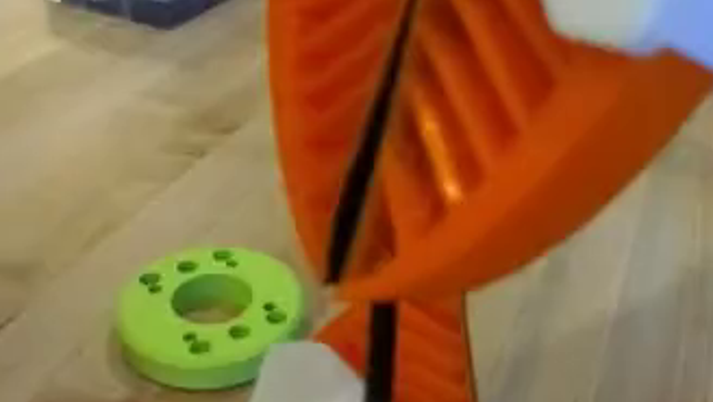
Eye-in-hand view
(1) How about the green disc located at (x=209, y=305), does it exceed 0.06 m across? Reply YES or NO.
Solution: YES
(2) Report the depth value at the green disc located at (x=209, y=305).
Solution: 40.4 cm or so.
